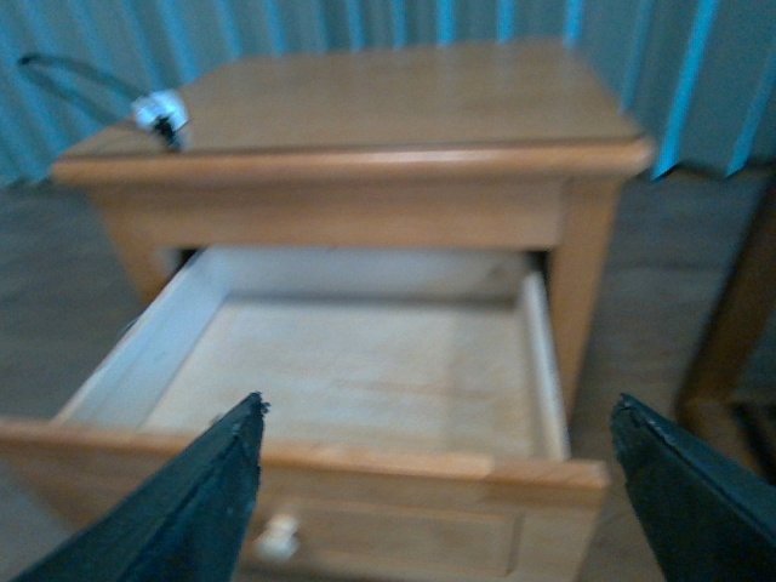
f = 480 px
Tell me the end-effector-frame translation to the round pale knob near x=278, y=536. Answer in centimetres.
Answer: Left 7.5 cm, down 20.4 cm, forward 10.4 cm.
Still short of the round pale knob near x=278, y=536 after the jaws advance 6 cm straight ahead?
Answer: Yes.
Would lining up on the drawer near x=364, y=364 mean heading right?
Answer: No.
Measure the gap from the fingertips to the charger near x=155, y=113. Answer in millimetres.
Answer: 412 mm.
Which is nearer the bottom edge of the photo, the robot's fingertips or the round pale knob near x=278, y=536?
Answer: The round pale knob near x=278, y=536.
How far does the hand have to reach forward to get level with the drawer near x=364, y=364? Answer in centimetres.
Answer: 28.9 cm.
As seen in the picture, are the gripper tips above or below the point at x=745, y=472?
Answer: Above.
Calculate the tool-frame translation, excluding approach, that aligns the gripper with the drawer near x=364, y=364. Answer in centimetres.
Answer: Left 3.2 cm, down 21.6 cm.
